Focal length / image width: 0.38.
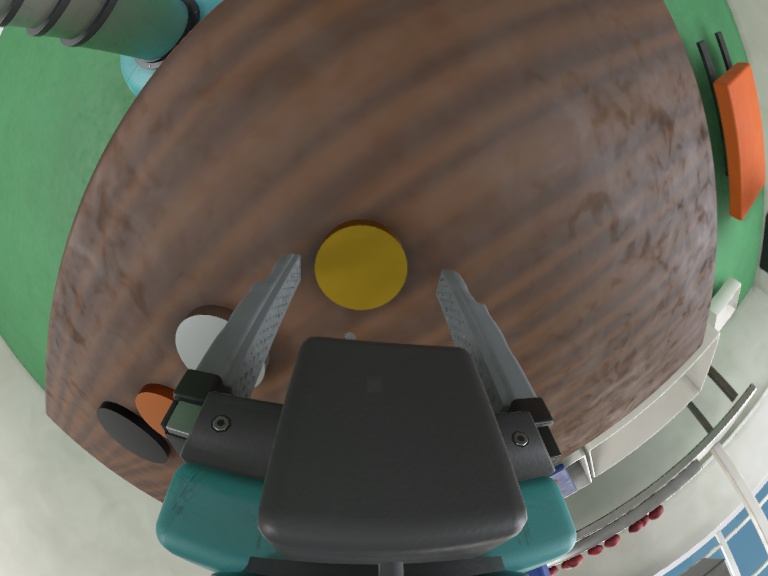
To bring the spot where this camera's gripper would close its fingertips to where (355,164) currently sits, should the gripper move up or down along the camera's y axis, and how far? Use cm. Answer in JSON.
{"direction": "up", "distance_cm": 6.4}

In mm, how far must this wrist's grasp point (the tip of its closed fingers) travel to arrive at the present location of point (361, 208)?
41

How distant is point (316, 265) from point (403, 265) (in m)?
0.052

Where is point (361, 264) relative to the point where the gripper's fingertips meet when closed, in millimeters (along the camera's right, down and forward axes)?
(-5, -6, 5)

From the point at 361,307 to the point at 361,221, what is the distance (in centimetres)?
5.5

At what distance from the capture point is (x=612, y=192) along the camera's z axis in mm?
173

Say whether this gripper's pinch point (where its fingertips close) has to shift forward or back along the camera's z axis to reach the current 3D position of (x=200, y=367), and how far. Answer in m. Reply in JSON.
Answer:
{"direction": "back", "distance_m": 0.093}

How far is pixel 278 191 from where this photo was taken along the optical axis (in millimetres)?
162

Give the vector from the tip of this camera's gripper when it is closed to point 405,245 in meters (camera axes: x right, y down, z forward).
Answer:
(0.022, -0.019, 0.017)

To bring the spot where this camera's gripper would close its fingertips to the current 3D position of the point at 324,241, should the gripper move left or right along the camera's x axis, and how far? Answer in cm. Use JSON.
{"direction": "left", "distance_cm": 2.7}

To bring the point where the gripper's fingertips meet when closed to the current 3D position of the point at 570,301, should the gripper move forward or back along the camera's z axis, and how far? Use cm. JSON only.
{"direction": "forward", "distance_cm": 4.9}

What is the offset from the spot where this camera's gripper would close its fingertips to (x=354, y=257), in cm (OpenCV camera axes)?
(-0.9, -1.0, 0.3)

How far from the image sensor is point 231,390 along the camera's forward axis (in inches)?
2.90

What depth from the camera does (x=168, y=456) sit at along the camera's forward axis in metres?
0.290

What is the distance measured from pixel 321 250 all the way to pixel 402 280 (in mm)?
53

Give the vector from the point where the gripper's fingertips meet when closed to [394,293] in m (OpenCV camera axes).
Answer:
(0.015, 0.011, 0.016)

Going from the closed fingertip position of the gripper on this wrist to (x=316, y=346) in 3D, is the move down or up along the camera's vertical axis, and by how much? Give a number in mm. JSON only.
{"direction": "down", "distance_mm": 17}

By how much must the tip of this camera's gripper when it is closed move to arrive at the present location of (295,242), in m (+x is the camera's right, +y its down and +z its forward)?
(-0.048, -0.021, 0.010)

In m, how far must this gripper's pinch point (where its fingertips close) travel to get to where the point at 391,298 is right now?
0.026

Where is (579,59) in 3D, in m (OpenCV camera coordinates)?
(0.135, -0.157, 0.125)
